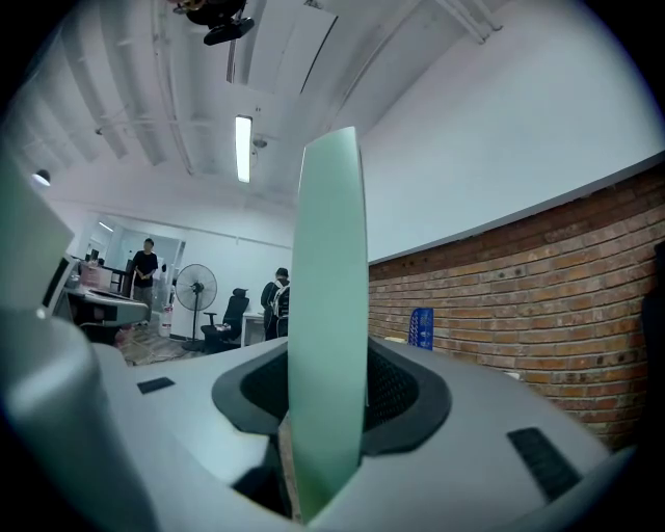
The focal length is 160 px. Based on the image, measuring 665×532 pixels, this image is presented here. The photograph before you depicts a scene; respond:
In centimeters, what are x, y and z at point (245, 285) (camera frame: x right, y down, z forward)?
(-153.2, 37.9, 253.2)

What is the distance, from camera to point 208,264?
2268 millimetres

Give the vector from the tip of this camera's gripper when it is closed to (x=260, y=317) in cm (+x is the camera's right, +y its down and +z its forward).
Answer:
(-115.0, 80.0, 218.3)

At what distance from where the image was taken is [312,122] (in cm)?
148.8

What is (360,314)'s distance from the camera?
0.239 ft

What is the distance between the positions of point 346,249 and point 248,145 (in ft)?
7.449

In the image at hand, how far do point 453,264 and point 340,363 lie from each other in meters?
0.977

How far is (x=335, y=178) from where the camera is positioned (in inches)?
3.61

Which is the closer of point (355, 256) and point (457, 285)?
point (355, 256)

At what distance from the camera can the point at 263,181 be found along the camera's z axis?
8.244ft

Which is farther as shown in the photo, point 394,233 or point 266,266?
point 266,266

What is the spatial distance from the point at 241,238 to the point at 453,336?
3.176 metres

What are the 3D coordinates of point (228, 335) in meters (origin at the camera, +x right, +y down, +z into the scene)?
(-1.601, 1.089, 2.013)

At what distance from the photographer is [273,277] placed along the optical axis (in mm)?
2826

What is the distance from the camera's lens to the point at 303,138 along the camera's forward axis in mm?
1720

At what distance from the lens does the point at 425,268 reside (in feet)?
3.091

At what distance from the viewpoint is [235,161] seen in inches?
81.02

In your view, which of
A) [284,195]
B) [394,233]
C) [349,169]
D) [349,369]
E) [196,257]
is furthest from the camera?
[284,195]

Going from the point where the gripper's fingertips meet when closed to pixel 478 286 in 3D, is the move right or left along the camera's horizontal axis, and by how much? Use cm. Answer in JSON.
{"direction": "right", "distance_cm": 73.9}

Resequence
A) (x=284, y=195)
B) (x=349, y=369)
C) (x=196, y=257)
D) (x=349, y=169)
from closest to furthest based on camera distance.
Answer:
(x=349, y=369) < (x=349, y=169) < (x=196, y=257) < (x=284, y=195)

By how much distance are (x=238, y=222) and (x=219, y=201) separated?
577 millimetres

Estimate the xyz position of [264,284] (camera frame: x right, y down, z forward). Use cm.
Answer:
(-125.1, 37.5, 270.7)

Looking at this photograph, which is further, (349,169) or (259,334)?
(259,334)

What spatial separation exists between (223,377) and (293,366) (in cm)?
3.9

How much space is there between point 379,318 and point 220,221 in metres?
2.991

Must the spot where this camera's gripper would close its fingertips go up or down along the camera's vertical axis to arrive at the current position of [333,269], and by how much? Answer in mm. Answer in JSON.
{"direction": "up", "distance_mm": 50}

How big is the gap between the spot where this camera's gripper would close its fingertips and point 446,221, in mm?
894
